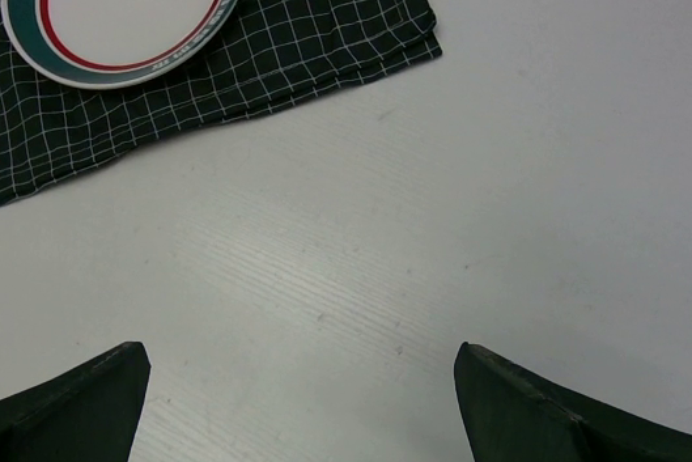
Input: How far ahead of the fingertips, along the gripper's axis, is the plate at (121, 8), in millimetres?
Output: 340 millimetres forward.
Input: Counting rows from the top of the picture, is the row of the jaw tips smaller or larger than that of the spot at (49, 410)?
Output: Smaller.
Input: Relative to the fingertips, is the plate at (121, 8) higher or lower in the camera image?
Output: Higher.
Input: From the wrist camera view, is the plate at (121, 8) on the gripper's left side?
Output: Yes.
